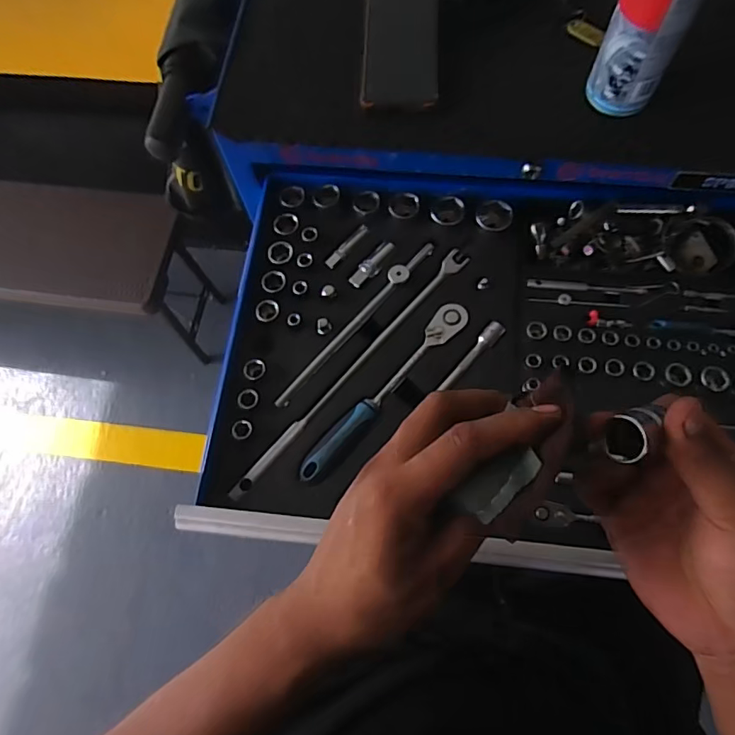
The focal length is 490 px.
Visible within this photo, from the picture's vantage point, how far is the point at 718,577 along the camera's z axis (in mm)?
226

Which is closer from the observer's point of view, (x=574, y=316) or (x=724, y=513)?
(x=724, y=513)

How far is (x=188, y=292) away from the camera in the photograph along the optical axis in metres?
1.33

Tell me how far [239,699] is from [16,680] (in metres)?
1.34

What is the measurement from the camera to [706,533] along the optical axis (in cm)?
22.9

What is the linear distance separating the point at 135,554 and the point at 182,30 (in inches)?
46.16

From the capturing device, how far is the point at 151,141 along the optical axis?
574 mm

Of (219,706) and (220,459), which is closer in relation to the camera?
(219,706)

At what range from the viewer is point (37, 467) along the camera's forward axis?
137.8 centimetres

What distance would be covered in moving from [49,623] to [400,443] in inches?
54.06

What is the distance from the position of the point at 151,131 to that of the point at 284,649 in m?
0.56

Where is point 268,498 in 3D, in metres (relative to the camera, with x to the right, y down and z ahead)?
(-0.094, 0.129, 0.475)

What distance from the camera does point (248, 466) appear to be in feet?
1.57

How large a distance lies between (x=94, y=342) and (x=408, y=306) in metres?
1.22

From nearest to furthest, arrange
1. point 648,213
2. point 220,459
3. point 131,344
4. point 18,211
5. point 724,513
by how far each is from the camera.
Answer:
point 724,513, point 220,459, point 648,213, point 18,211, point 131,344

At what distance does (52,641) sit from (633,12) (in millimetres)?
1586

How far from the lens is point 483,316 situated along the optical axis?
0.53 m

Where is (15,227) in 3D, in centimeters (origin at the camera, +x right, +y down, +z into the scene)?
(-82.0, -32.1, 120.7)

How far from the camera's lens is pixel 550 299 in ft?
1.73

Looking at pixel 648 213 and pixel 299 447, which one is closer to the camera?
pixel 299 447

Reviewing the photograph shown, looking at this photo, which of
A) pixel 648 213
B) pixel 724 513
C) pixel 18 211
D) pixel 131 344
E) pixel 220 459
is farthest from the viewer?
pixel 131 344

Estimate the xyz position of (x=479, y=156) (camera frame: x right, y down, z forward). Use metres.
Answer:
(0.131, -0.240, 0.577)

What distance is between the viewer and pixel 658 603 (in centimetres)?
25.6
